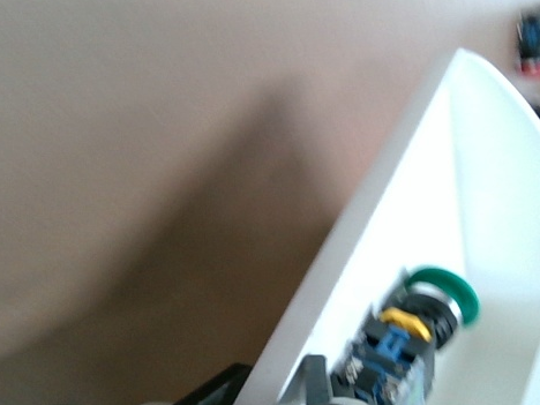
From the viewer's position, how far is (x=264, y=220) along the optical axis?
0.263 metres

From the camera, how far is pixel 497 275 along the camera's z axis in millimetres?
344

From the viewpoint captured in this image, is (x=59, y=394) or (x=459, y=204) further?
(x=459, y=204)

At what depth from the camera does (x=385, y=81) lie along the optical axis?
1.074ft

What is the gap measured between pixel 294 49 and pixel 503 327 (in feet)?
0.907

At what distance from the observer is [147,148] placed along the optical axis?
192 millimetres

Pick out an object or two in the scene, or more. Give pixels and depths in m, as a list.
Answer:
- button (422, 321): 0.229 m

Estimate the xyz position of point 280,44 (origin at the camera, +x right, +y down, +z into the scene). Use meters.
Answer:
(0.006, -0.083, 0.236)

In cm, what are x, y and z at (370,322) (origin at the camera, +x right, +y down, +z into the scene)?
(5.1, 6.0, 22.0)

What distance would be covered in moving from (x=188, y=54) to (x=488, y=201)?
0.741 ft

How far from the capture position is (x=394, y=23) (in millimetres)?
316

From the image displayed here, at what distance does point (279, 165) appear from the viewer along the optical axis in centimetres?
26.0

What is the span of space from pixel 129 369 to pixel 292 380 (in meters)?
0.111

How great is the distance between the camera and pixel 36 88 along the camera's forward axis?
6.09 inches

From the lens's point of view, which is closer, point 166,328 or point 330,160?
point 166,328

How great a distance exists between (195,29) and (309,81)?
0.086 metres

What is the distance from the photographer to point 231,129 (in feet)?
0.738
